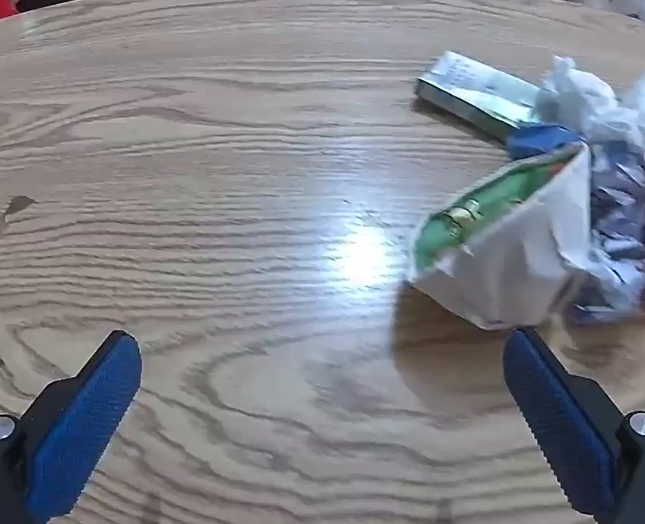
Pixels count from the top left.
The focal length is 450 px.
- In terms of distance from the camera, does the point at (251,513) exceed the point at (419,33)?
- No.
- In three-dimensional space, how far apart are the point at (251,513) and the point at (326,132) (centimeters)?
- 19.4 cm.
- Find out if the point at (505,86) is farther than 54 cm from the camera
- No.
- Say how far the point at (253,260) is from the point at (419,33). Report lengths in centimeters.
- 22.8 cm.
